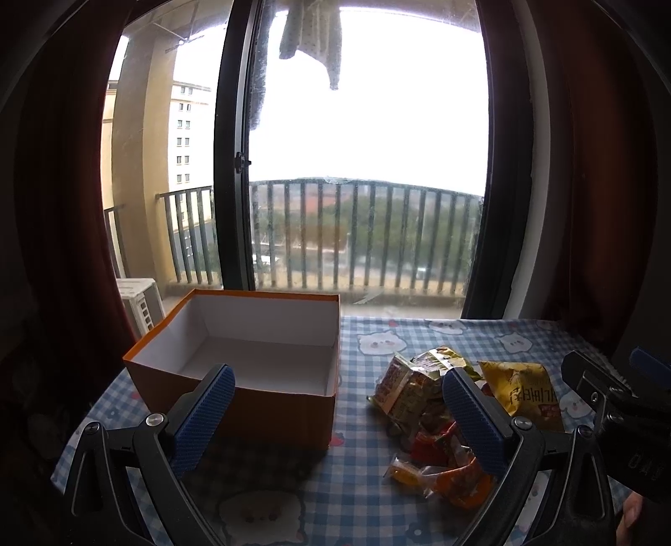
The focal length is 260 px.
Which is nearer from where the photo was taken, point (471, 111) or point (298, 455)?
point (298, 455)

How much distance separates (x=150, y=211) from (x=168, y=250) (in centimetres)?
47.0

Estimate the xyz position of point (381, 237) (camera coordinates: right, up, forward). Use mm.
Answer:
(125, 162, 743)

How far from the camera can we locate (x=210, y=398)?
0.276 ft

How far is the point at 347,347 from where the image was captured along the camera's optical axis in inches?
19.78

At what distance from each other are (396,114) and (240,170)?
1.494ft

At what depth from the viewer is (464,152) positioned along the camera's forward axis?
0.61m

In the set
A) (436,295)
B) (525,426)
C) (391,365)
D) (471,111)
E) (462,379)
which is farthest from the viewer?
(436,295)

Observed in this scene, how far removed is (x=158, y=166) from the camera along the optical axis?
1.79 meters

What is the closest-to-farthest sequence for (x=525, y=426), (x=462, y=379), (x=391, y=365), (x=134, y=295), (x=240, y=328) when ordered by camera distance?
(x=525, y=426), (x=462, y=379), (x=391, y=365), (x=240, y=328), (x=134, y=295)

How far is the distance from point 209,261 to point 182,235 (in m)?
0.40

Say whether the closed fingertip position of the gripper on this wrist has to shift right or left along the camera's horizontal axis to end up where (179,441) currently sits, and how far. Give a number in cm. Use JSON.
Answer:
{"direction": "left", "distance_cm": 4.9}

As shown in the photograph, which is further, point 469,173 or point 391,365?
point 469,173

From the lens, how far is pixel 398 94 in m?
0.55

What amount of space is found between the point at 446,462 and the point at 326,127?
2.517ft

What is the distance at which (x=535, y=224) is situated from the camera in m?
0.55

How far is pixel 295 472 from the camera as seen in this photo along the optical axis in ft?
0.85

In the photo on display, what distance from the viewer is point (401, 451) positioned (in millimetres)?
293

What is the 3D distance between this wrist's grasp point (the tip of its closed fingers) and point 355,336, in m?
0.41

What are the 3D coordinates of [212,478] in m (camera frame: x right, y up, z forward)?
(-0.157, -0.230, 0.231)

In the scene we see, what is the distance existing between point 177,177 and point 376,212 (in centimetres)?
222.2

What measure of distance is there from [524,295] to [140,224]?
2756 mm

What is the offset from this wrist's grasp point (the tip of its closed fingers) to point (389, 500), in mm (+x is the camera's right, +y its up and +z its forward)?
(60, -207, 96)

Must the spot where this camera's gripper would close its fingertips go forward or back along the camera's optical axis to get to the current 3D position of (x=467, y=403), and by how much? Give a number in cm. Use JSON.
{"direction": "back", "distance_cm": 4.5}

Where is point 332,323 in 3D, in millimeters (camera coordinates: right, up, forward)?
(-12, -56, 468)

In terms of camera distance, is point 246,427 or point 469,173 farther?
point 469,173

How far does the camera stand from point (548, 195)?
480mm
